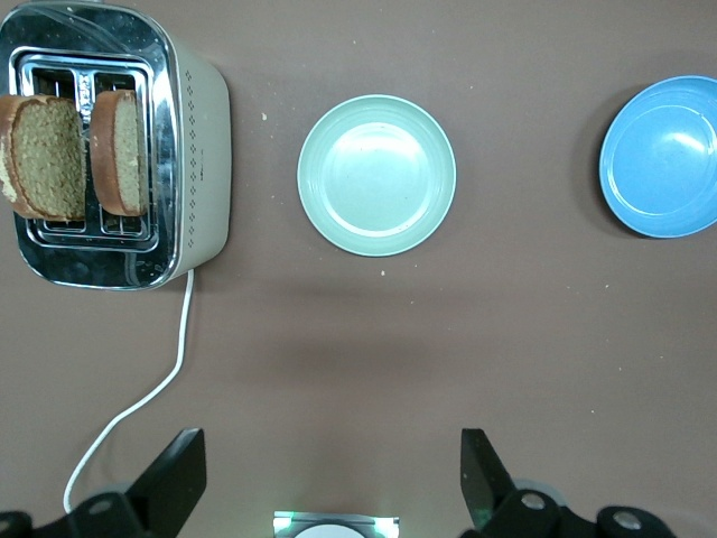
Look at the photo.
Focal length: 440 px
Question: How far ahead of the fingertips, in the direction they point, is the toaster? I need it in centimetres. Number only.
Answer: 21.7

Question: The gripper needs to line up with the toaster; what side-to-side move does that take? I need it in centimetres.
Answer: left: 22.8

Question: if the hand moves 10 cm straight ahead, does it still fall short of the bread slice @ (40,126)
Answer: yes

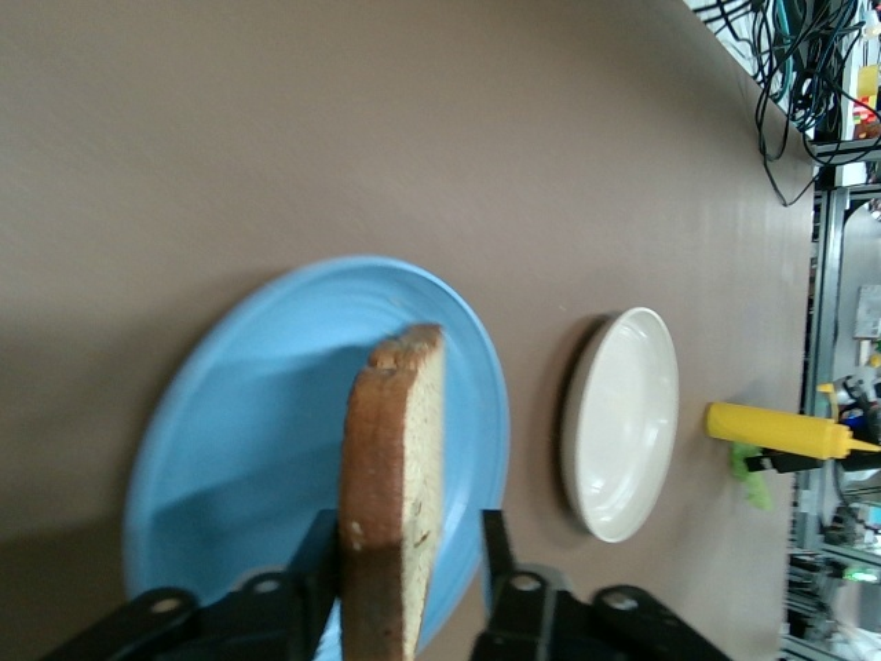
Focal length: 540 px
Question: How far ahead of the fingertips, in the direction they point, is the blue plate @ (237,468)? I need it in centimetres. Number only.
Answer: 4.5

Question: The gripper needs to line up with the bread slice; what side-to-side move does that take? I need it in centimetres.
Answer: left: 0.3

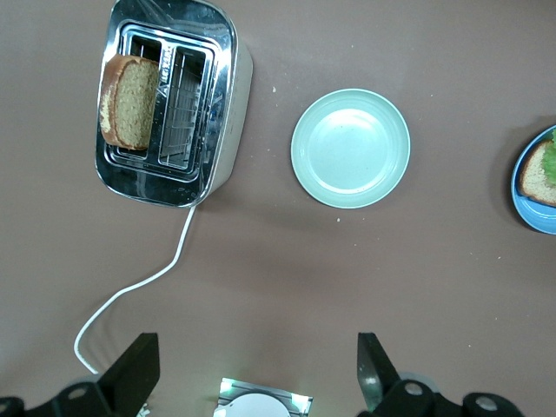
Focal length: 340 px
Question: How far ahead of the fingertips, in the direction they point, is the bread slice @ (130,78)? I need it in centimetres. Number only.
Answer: 22.2

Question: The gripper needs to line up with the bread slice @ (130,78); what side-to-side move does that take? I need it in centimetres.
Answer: left: 15.6

